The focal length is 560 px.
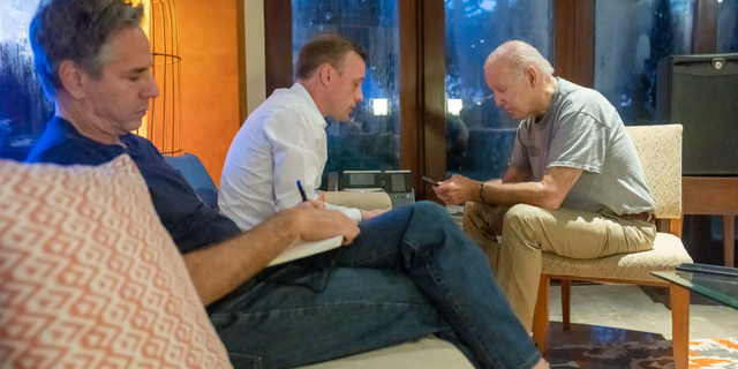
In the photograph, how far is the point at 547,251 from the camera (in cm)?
201

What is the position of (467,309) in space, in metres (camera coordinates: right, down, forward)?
(0.19, 0.24, 1.06)

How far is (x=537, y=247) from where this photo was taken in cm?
196

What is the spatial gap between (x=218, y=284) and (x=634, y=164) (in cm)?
167

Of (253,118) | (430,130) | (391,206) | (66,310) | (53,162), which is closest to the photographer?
(66,310)

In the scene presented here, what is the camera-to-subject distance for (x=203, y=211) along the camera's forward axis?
117cm

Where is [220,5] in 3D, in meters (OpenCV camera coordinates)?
(-0.71, -0.86, 2.69)

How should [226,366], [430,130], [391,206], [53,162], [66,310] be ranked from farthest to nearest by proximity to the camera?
[430,130] > [391,206] > [53,162] > [226,366] > [66,310]

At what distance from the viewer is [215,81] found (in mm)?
2709

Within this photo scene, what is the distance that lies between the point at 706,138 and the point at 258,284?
2.54 m

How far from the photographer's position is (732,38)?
3123 millimetres

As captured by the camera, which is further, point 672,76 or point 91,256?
point 672,76

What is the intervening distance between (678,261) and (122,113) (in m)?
1.80

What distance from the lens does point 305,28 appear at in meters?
2.97

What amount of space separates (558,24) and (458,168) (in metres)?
0.96

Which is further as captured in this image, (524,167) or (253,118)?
(524,167)

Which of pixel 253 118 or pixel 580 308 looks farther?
pixel 580 308

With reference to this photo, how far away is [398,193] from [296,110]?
3.87 ft

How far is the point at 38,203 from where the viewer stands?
21.8 inches

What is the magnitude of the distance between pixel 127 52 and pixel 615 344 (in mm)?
2076

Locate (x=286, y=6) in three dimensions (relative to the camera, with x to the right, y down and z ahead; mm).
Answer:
(-428, -924, 2914)

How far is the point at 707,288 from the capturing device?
1.28 meters

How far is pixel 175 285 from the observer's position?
657mm
